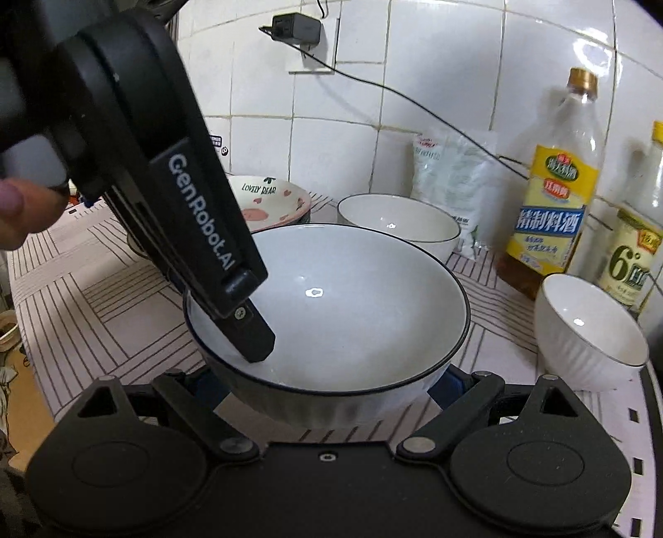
The distance between the camera and point <461, 456> comes out to two inches.
Taking depth into account, point <524, 413> and point <165, 508> are three inches apart.
The scene depth at point <546, 116> is ten inches.
Of point <448, 290> and point <220, 88>, the shallower in depth is point <448, 290>.
The photo places point <312, 307> at a depth of six inches.
When point <524, 413> and point <165, 508> are compared by camera distance, the farther is point <524, 413>.
